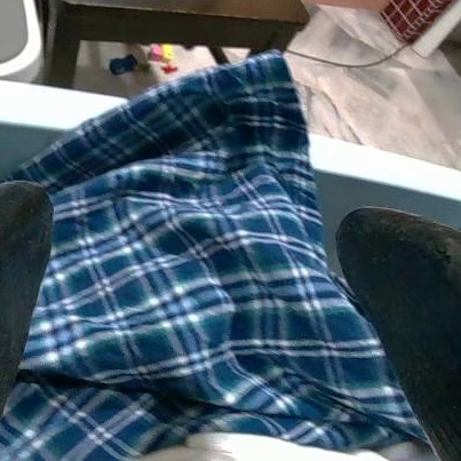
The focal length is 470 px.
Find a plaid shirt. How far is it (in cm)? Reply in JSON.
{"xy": [180, 291], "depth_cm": 16.7}
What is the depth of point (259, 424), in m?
0.147
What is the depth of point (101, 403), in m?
0.155
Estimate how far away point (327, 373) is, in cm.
15.2
